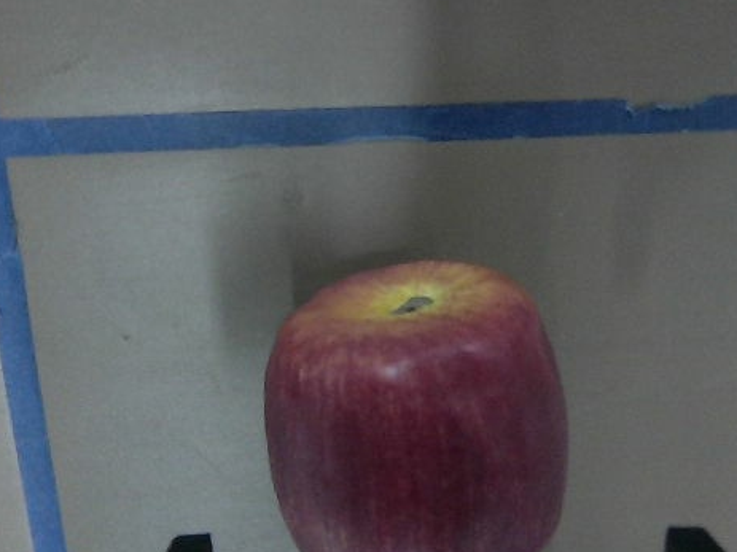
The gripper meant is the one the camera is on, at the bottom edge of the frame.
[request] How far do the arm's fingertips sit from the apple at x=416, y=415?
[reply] ~1.2 in
